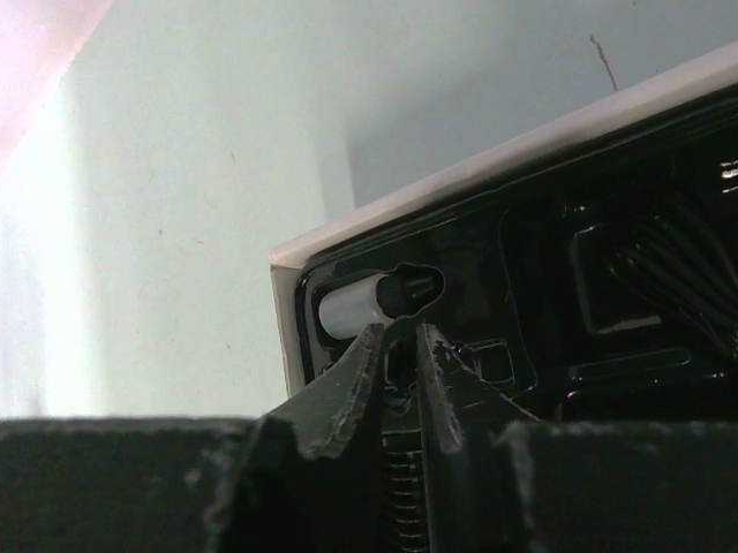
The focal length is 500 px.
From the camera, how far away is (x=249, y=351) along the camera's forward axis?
0.318 metres

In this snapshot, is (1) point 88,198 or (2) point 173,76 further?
(1) point 88,198

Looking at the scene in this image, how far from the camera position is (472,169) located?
151 millimetres

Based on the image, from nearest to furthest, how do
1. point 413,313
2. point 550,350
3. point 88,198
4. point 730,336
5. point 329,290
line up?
point 730,336
point 550,350
point 413,313
point 329,290
point 88,198

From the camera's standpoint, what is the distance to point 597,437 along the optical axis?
0.033m

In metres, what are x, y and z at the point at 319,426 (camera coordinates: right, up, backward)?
(-0.007, -0.023, -0.075)

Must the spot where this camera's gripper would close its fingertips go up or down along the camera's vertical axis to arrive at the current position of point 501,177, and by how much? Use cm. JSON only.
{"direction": "up", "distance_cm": 4.8}

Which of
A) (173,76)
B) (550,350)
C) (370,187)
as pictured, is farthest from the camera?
(173,76)

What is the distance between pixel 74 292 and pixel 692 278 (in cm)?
53.9

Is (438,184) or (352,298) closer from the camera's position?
(438,184)

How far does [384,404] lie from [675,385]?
9.4 centimetres

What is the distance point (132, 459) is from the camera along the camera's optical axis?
34mm

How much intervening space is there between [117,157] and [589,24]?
1.361 feet

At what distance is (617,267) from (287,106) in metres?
0.222

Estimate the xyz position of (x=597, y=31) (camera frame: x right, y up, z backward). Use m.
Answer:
(0.088, 0.095, -0.185)

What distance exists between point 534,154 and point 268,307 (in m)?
0.208

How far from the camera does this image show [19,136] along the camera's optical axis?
654mm

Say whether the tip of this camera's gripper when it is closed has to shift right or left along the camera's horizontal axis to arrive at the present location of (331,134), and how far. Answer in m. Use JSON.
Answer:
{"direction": "left", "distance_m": 0.030}

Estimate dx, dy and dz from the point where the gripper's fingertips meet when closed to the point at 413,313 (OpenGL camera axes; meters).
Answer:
(0.006, 0.005, -0.023)

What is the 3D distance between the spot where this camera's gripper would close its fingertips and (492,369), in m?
0.031

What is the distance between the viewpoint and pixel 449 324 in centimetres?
16.3

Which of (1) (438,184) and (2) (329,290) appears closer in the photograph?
(1) (438,184)

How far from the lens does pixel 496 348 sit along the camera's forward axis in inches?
5.97

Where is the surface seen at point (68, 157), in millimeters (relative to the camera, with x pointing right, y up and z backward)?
(-313, 125, -537)

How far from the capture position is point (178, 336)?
37.6cm

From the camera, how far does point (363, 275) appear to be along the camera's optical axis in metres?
0.188

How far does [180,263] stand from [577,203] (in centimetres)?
30.0
